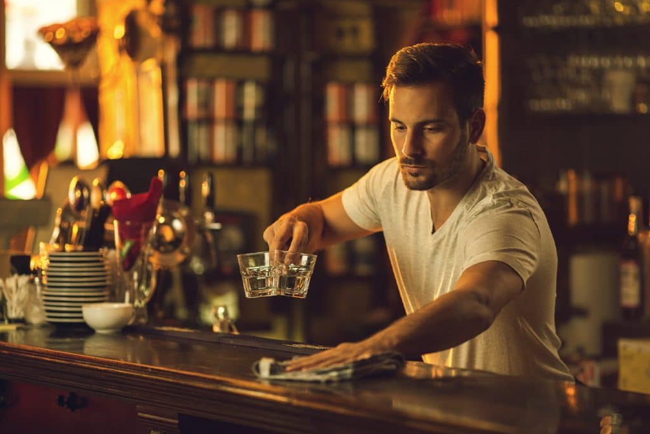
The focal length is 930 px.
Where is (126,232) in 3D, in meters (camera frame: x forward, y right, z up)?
(2.67, -0.57, -0.04)

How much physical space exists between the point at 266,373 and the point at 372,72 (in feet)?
21.0

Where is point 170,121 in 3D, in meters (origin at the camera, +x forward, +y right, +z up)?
(7.40, -1.22, 0.75)

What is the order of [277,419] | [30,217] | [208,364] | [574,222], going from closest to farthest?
[277,419] → [208,364] → [30,217] → [574,222]

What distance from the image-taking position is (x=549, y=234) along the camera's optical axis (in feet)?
7.21

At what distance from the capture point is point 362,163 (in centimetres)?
777

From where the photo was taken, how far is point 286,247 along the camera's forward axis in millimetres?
2266

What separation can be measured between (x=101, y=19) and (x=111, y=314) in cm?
768

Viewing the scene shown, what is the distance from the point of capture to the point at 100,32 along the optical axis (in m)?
7.00

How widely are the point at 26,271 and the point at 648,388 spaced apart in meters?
2.68

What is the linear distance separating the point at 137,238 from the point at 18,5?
8.15m

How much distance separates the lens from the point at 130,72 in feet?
26.7

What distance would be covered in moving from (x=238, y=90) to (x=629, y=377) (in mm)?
4197

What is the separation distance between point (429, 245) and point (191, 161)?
5.17 meters

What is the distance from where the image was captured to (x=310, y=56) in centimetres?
744

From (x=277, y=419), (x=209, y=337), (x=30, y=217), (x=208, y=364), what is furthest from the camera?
(x=30, y=217)

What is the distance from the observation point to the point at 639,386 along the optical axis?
4078 mm

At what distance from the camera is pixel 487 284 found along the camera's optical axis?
5.97ft

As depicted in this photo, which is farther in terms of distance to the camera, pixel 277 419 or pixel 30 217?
pixel 30 217

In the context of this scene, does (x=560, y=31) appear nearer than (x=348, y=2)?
Yes

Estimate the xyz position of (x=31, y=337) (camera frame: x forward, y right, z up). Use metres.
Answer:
(2.31, -0.73, -0.30)

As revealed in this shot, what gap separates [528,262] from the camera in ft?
6.44

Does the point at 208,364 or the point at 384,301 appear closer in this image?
the point at 208,364
